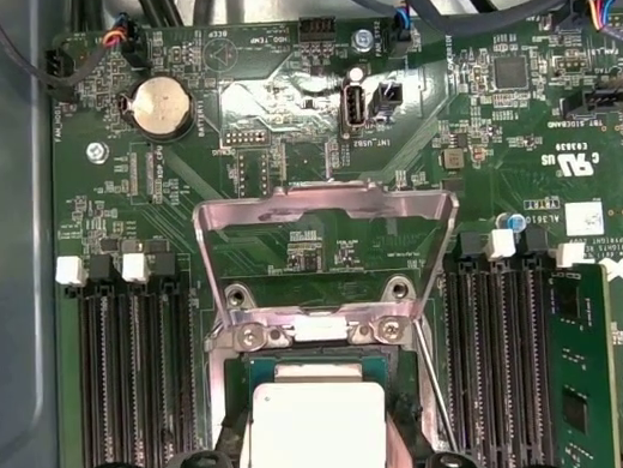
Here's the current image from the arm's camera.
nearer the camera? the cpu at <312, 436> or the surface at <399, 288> The cpu at <312, 436> is nearer.
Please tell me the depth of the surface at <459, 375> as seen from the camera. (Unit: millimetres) It's roughly 163 mm from the lens.
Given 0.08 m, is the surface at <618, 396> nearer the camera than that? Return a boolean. false
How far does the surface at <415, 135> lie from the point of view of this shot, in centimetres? About 16.7 cm.
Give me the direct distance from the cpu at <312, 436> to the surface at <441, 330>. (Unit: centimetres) Roughly 5.6 cm in a straight line.
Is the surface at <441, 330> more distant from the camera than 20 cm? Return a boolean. false
